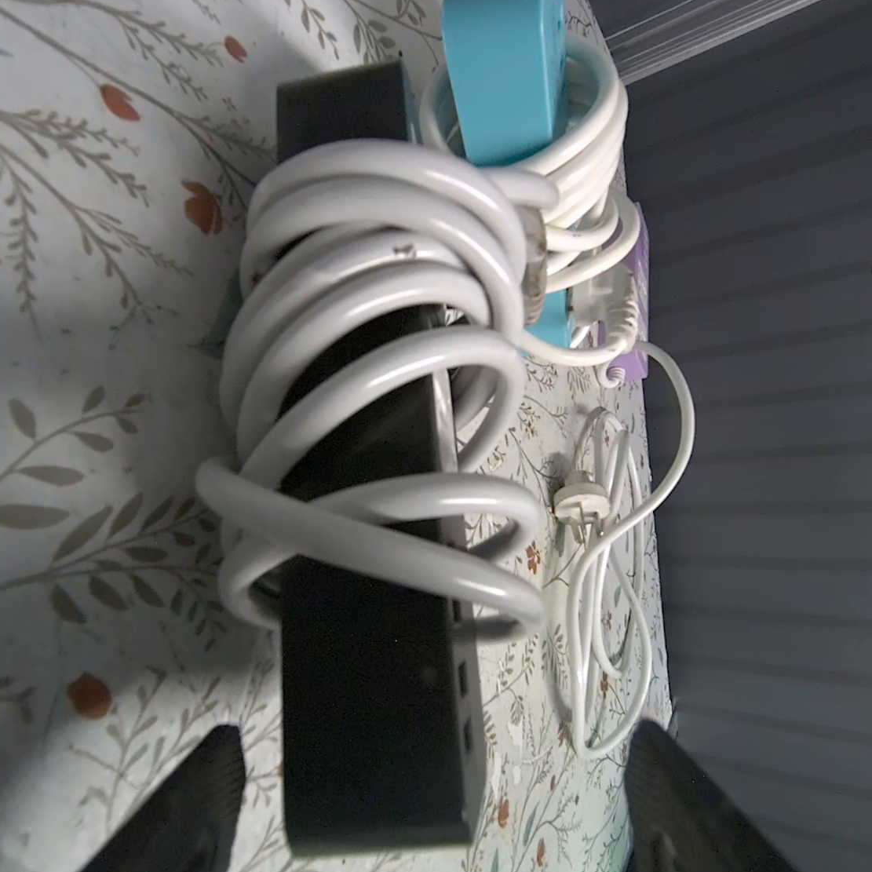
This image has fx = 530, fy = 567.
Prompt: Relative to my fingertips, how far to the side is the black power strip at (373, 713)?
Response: 1.0 cm to the left.

